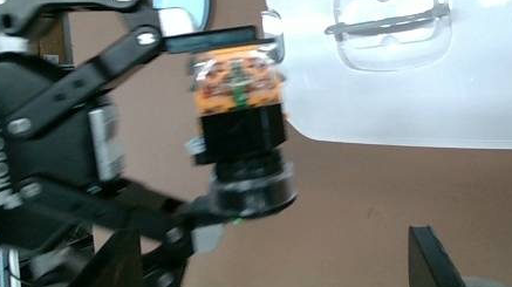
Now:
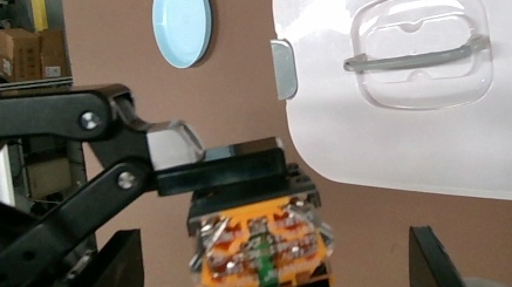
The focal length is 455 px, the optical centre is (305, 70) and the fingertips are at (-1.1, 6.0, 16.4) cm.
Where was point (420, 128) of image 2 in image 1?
[389, 87]
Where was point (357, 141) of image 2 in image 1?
[335, 100]
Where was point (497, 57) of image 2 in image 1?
[455, 22]
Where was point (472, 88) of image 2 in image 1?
[434, 50]
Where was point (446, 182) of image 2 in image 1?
[409, 133]
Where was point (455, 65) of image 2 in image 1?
[420, 29]
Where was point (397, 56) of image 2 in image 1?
[370, 21]
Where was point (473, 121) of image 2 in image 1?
[433, 78]
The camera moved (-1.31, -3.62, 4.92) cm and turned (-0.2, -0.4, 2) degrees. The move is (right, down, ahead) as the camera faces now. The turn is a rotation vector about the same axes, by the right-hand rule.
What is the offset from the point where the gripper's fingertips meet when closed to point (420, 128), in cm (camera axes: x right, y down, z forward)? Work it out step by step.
Match in image 1: (389, 87)
Lens distortion: small
With the camera's turn undone = (389, 87) rotated by (0.2, 0.4, -2) degrees = (393, 82)
Disparity in y = 82 - 128 = -46 px
Pixels from centre = 82 - 70 = 12 px
Depth = (focal length × move down - pixels from centre × move ahead) / disparity = (455 × (-3.62) - 12 × 4.92) / (-46) = (-1647.1 - 59.04) / (-46) = -1706.14 / (-46) = 37.1 cm
Right of the camera = (x - centre x) × depth / focal length = (420 - 305) × 37.1 / 455 = 9.4 cm
Down from the camera = (y - centre y) × depth / focal length = (128 - 70) × 37.1 / 455 = 4.7 cm
Offset = (right, down, depth) - fingertips = (9.4, 4.7, 37.1) - (-1.1, 6.0, 16.4) = (10.5, -1.3, 20.7) cm
Between the fingers? no
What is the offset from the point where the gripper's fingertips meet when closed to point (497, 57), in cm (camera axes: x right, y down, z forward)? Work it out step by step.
Match in image 1: (455, 22)
Lens distortion: small
With the camera's turn undone = (455, 22) rotated by (0.2, 0.4, -2) degrees = (457, 15)
Disparity in y = 15 - 57 = -42 px
Pixels from centre = 15 - 70 = -55 px
Depth = (focal length × move down - pixels from centre × move ahead) / disparity = (455 × (-3.62) - (-55) × 4.92) / (-42) = (-1647.1 - (-270.6)) / (-42) = -1376.5 / (-42) = 32.8 cm
Right of the camera = (x - centre x) × depth / focal length = (497 - 305) × 32.8 / 455 = 13.8 cm
Down from the camera = (y - centre y) × depth / focal length = (57 - 70) × 32.8 / 455 = -0.9 cm
Offset = (right, down, depth) - fingertips = (13.8, -0.9, 32.8) - (-1.1, 6.0, 16.4) = (14.9, -6.9, 16.4) cm
Between the fingers? no
